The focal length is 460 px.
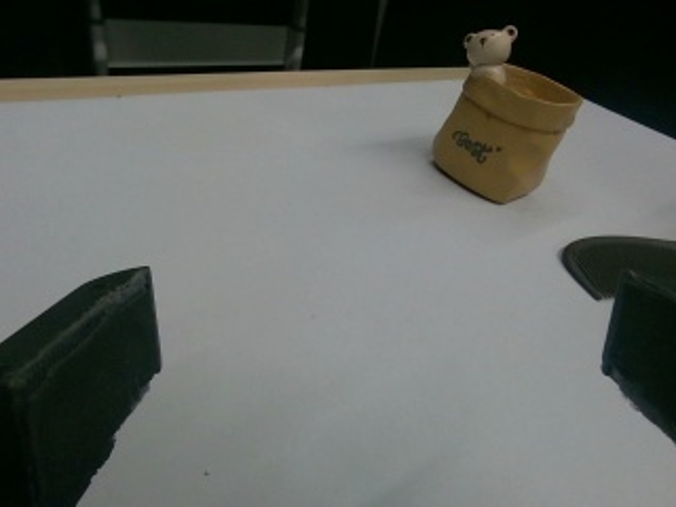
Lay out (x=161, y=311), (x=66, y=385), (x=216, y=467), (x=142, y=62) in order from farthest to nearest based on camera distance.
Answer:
(x=142, y=62)
(x=161, y=311)
(x=216, y=467)
(x=66, y=385)

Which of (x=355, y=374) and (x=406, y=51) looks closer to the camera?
(x=355, y=374)

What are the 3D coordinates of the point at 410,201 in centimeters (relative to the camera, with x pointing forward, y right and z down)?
(31.1, 4.9, -3.5)

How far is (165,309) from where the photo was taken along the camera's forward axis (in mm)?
197

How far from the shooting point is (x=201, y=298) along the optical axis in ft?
0.675

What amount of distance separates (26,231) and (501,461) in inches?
9.16

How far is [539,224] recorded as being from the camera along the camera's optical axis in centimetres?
32.4

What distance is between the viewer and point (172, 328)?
0.624ft

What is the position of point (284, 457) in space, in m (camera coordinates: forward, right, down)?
(0.157, -0.018, 0.070)

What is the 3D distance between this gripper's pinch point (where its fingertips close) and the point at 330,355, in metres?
0.091

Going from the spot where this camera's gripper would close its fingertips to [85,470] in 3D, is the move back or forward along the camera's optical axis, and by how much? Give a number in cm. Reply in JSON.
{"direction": "back", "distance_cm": 4.7}

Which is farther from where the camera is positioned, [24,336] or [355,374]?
[355,374]

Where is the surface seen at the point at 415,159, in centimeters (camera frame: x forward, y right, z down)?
(36.2, 6.1, -7.4)

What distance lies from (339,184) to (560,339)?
16.3 centimetres

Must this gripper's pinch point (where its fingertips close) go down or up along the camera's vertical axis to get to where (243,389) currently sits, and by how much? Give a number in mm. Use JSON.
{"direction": "down", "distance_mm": 44}

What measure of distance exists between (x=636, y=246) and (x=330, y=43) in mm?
1944

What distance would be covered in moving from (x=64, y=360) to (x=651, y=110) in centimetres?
141.1

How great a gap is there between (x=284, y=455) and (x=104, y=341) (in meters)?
0.106

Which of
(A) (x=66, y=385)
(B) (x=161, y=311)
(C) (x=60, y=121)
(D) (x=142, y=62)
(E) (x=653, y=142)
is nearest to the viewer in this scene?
(A) (x=66, y=385)

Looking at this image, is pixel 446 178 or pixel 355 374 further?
pixel 446 178

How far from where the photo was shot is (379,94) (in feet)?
1.533

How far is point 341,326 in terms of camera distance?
0.689 ft

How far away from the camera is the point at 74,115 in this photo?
30.9cm

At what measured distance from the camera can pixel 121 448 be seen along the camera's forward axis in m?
0.148

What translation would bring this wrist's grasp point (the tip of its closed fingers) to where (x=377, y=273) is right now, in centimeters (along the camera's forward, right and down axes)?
(13.1, 1.1, 0.3)

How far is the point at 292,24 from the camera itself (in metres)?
1.772

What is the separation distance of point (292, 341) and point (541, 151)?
22.1cm
